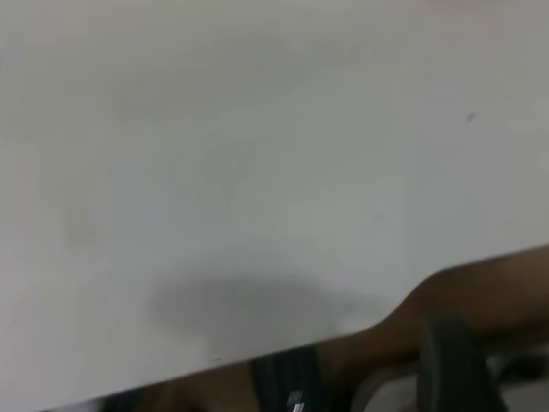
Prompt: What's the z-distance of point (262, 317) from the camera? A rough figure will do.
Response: roughly 35 centimetres

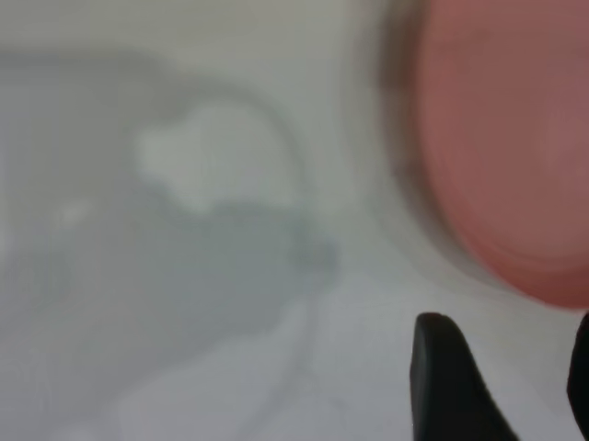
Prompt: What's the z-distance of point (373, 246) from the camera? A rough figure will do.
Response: roughly 24 centimetres

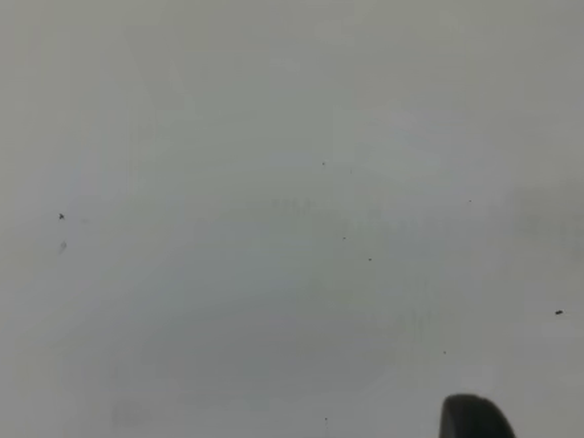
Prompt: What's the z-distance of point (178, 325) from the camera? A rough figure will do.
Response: roughly 42 centimetres

